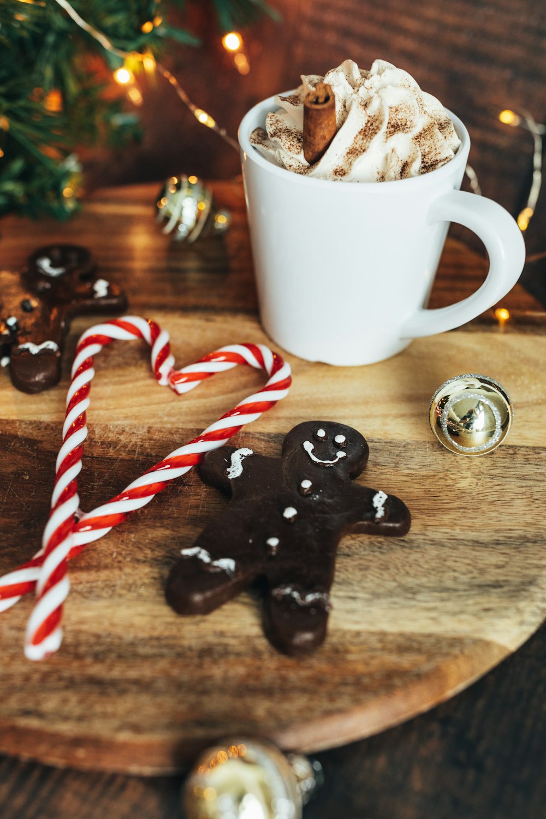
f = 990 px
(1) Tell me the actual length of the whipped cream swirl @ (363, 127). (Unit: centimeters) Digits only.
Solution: 8.1
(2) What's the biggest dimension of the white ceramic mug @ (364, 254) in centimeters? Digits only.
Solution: 11.3
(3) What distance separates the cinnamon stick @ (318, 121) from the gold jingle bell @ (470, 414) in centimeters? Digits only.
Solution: 13.0
